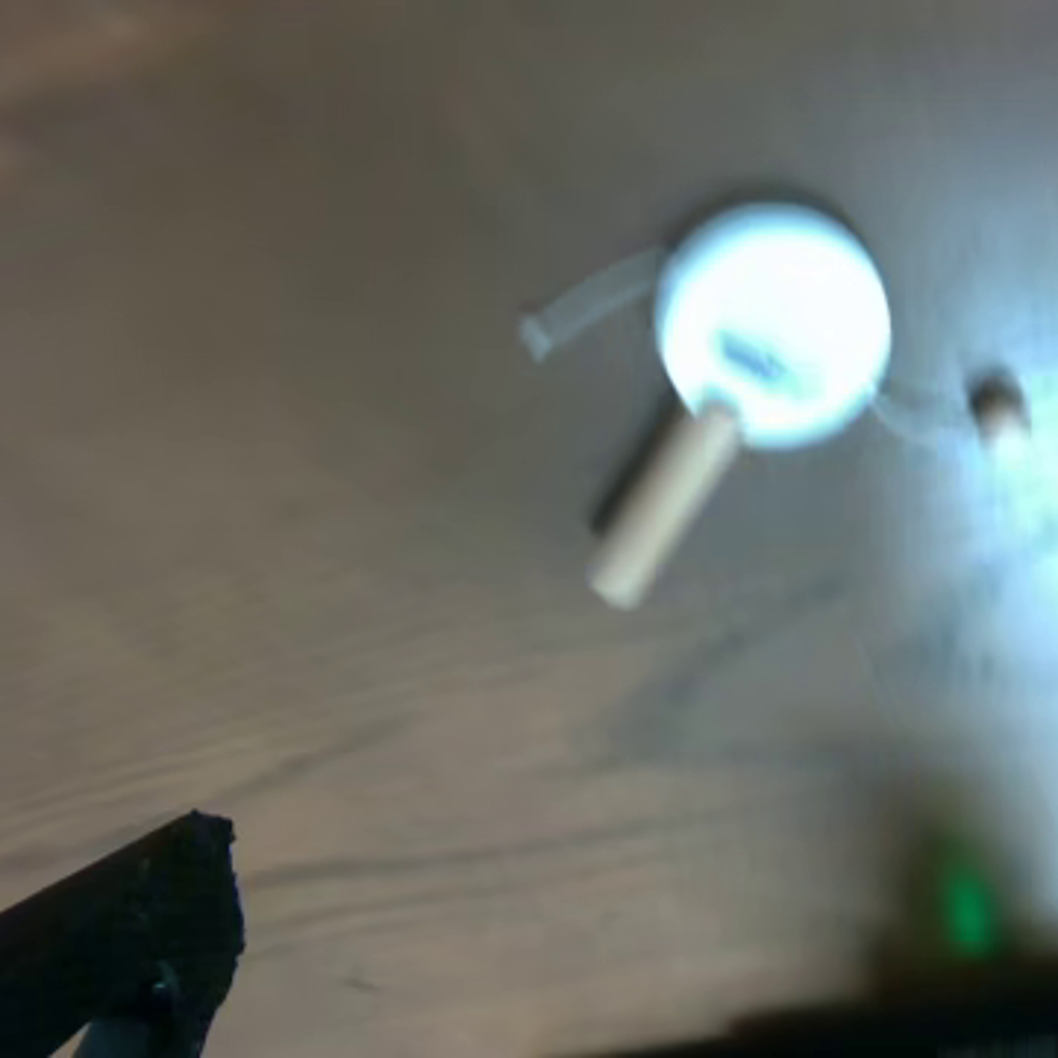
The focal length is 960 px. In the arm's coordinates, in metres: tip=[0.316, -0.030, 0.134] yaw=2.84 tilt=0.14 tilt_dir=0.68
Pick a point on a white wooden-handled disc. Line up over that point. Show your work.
White wooden-handled disc: pixel (768, 295)
Going straight down, the gripper lands at: (707, 351)
Offset right in the image ≈ 0.013 m
Offset up in the image ≈ 0.013 m
Image right, in the arm's axes = (cos(yaw), sin(yaw)) = (cos(2.84), sin(2.84)) = (-0.955, 0.297)
Image up, in the arm's axes = (-sin(yaw), cos(yaw)) = (-0.297, -0.955)
Move = offset right × image right + offset up × image up = 0.013 × (-0.955, 0.297) + 0.013 × (-0.297, -0.955) = (-0.016, -0.009) m
Target = tip + move = (0.316, -0.030) + (-0.016, -0.009) = (0.300, -0.039) m
Distance to move = √((-0.016)² + (-0.009)²) = 0.018 m
Lined up before the move (within 0.02 m)? 0.018 < 0.02, so yes
